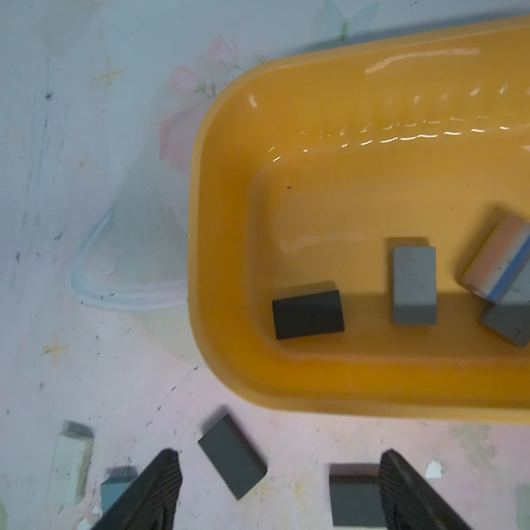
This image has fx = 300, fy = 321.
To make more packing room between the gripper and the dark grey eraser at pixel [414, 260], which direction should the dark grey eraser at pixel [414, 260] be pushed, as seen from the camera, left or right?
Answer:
right
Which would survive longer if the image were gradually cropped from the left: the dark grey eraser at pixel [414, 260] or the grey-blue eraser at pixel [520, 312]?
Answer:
the grey-blue eraser
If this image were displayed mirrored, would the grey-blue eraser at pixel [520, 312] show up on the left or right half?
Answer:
left
